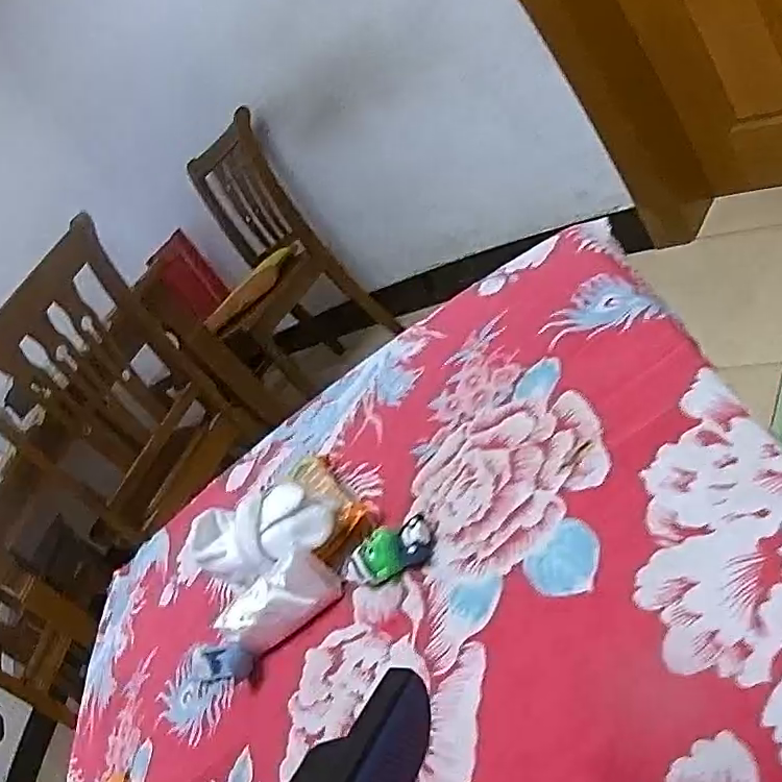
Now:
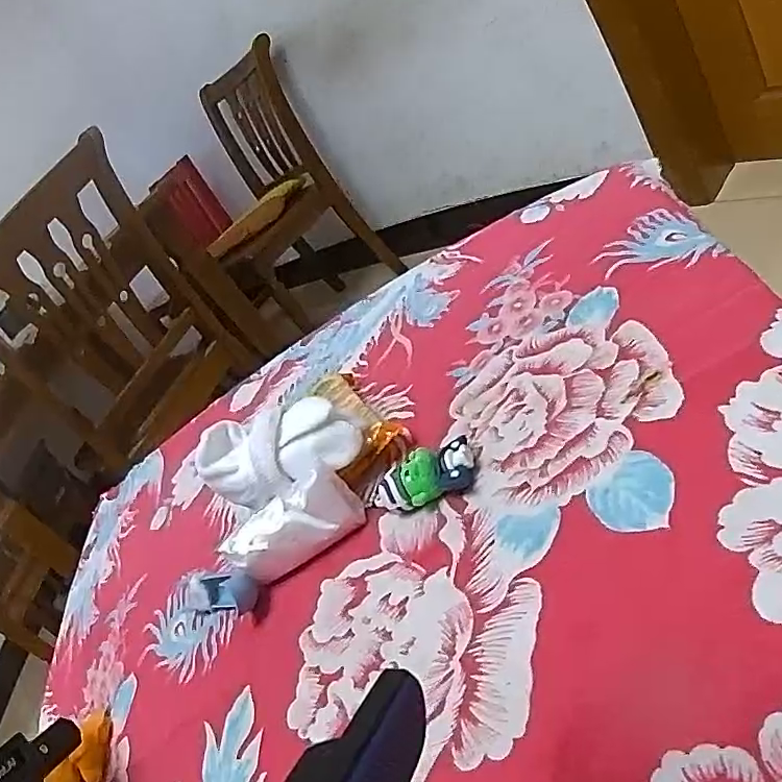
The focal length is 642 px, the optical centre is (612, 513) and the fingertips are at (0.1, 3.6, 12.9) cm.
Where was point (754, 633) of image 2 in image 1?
[665, 684]
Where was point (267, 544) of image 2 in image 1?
[254, 620]
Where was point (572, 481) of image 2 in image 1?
[513, 550]
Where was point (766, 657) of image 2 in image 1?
[675, 706]
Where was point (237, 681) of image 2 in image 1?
[237, 742]
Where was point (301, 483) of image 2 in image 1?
[281, 563]
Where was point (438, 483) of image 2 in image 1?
[399, 558]
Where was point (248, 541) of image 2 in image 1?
[239, 618]
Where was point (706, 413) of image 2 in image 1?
[629, 478]
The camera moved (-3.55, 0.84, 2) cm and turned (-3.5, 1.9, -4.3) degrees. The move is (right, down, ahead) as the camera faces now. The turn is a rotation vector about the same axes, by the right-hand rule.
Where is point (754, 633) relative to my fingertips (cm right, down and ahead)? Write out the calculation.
In image 1: (665, 684)
Lens distortion: small
Without the rotation = (665, 684) rotated by (3.5, -1.9, 4.3) degrees = (632, 645)
Shift in x = 632 - 754 = -122 px
Pixels from centre = 632 - 612 = 20 px
Depth = (focal length · move right - pixels from centre · move ahead) / shift = (642 · (-3.55) - 20 · 2) / (-122) = (-2279.1 - 40) / (-122) = -2319.1 / (-122) = 19.0 cm
Right of the camera = (x - centre x) · depth / focal length = (754 - 612) · 19.0 / 642 = 4.2 cm
Down from the camera = (y - centre y) · depth / focal length = (633 - 513) · 19.0 / 642 = 3.6 cm
From the fingertips = (right, down, depth) - fingertips = (4.2, 3.6, 19.0) - (0.1, 3.6, 12.9) = (4.1, 0.0, 6.1) cm
Between the fingers? no
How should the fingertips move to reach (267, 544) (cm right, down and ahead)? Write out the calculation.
In image 1: (254, 620)
Lens distortion: too large to triangulate
Depth by eye ≈ 26.1 cm
Right of the camera ≈ -15.7 cm
Down from the camera ≈ 1.4 cm
From the fingertips = (right, down, depth) - fingertips = (-15.7, 1.4, 26.1) - (0.1, 3.6, 12.9) = (-15.8, -2.2, 13.2) cm
Between the fingers? no
